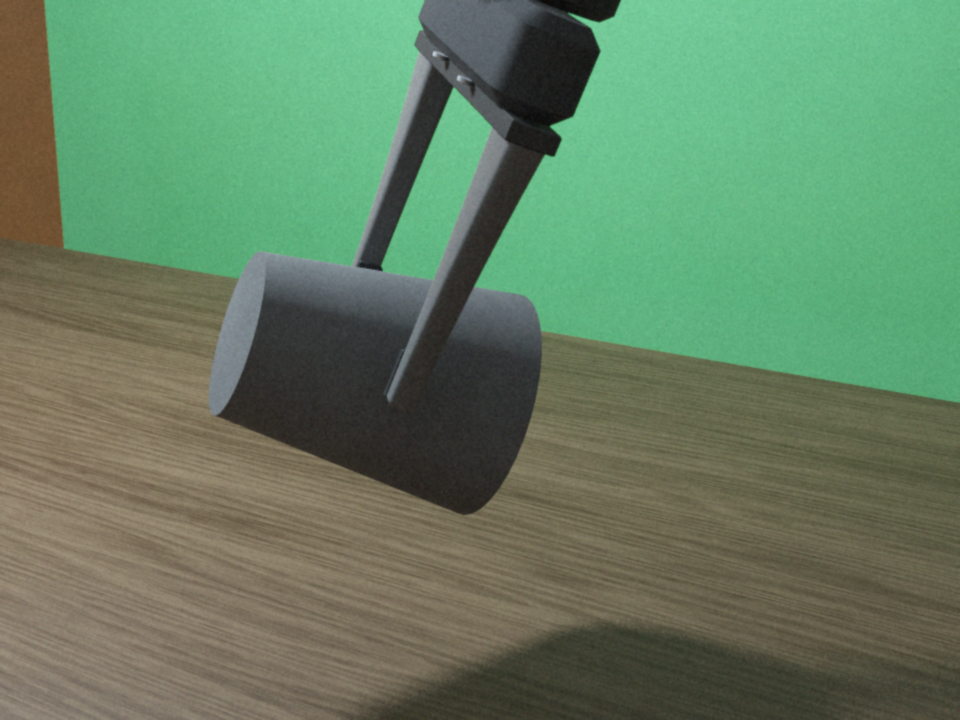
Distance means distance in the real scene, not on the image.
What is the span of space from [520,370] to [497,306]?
25mm

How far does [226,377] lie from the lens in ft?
1.449

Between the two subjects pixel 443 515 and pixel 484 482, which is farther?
pixel 443 515

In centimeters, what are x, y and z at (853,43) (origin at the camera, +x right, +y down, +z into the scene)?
(22.0, -18.6, 85.1)

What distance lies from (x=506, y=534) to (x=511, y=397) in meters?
0.159

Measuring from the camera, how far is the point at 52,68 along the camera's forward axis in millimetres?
1228

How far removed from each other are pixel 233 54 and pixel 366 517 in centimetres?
60.9

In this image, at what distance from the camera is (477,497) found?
0.453 m

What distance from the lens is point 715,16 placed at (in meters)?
0.894

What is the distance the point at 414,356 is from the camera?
41.0 cm

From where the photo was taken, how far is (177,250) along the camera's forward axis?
119.8 centimetres

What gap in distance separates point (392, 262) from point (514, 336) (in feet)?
2.095

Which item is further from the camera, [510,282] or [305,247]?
[305,247]

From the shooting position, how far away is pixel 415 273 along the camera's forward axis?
3.505 ft

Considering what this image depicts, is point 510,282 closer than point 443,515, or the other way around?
point 443,515

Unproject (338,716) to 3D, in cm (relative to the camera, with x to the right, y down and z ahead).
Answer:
(-4.4, 11.1, 45.1)

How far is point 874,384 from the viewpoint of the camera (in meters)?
0.894
